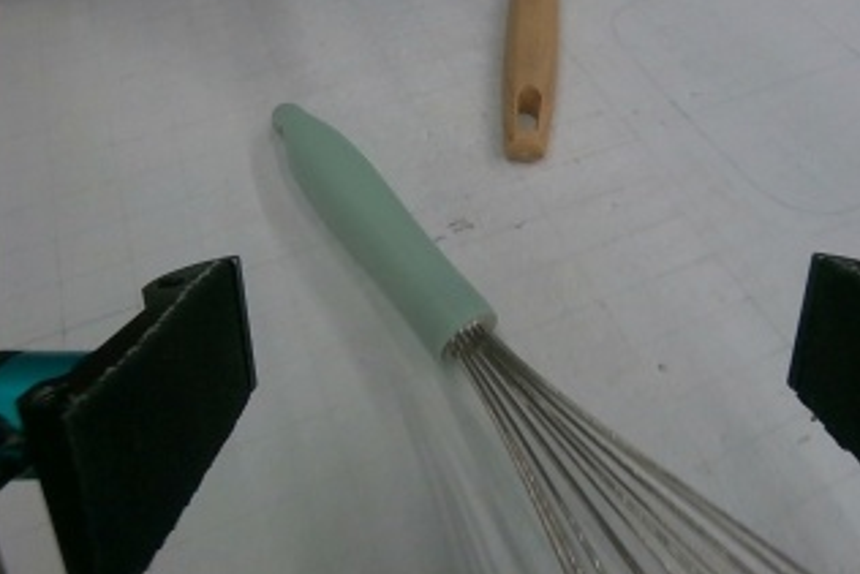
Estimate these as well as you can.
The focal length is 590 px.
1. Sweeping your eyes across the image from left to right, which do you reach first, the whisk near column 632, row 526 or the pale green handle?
the pale green handle
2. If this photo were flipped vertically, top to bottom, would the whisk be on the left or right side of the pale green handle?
right
